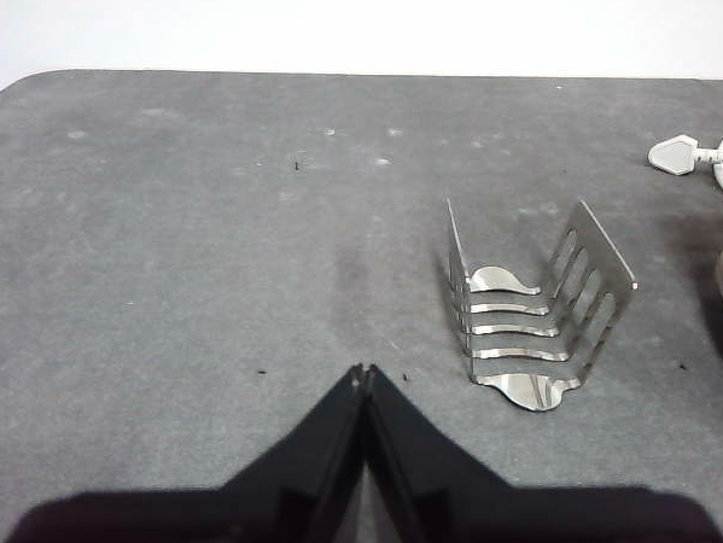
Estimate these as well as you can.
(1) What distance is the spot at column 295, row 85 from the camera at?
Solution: 67.1 cm.
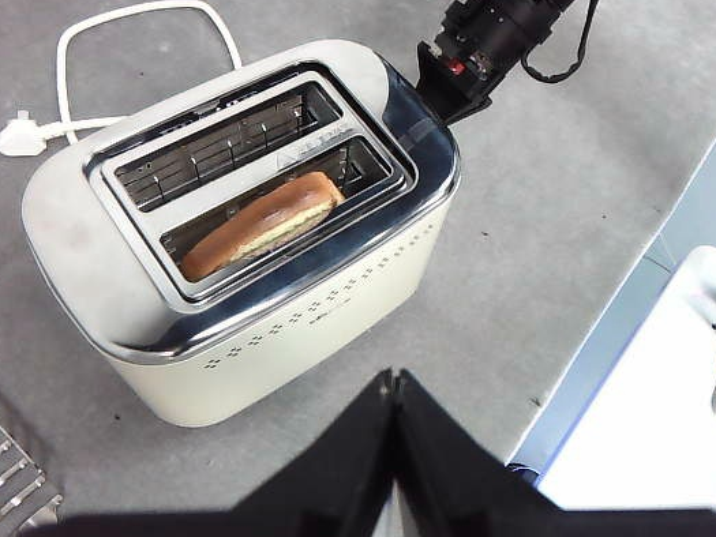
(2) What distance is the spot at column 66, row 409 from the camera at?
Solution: 48.5 cm.
